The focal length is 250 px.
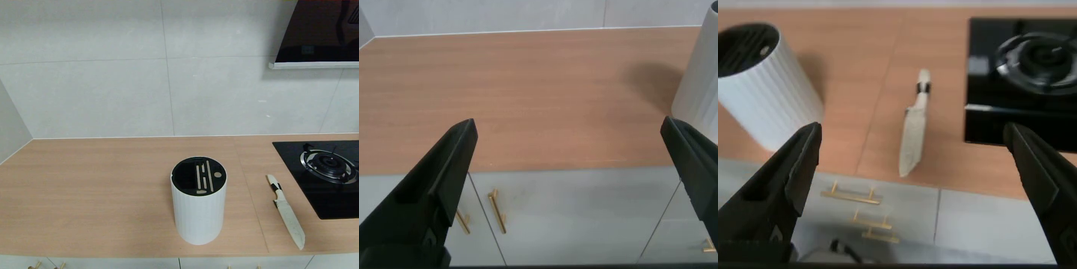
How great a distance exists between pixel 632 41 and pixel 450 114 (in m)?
0.537

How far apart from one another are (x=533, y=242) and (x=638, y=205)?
0.936 ft

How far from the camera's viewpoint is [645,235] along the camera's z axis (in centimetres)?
60.5

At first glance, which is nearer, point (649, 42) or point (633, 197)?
point (633, 197)

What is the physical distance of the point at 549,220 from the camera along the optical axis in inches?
22.13

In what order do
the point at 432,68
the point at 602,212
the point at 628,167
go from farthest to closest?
the point at 432,68 → the point at 602,212 → the point at 628,167

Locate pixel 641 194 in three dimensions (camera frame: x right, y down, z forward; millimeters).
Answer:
(196, 114, 463)

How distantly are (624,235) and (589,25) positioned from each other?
64.2 centimetres

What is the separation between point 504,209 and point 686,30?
2.455 feet

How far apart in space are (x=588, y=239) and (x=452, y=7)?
0.792 metres

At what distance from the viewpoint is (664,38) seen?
0.709m

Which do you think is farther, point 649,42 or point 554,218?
point 649,42

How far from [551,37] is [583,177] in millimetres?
493

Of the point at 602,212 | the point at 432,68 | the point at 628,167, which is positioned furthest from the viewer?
the point at 432,68

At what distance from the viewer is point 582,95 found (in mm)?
522

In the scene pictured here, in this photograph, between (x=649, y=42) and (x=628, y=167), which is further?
(x=649, y=42)

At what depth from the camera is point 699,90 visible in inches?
15.48

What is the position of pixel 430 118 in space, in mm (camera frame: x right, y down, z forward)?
(-211, -31, 500)

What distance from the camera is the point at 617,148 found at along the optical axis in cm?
41.1

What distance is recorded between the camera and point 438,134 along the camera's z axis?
1.522 feet

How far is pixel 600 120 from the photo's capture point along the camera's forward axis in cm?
46.3

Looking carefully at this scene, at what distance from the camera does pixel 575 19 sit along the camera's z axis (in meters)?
0.800

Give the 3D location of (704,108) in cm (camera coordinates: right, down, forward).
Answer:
(27.2, -4.2, 39.2)
